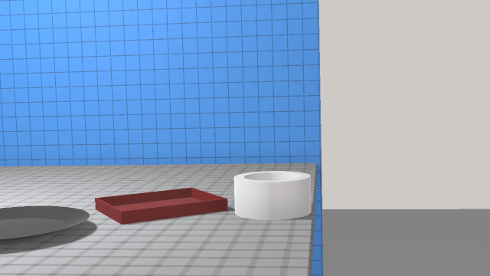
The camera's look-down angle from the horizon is 5 degrees.
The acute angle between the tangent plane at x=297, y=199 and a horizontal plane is 90 degrees.
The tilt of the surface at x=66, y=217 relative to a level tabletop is 21 degrees.
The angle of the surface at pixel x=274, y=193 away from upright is 0 degrees.
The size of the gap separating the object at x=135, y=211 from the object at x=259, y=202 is 0.5 inches.
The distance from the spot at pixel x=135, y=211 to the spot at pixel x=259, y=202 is 6.2 inches.
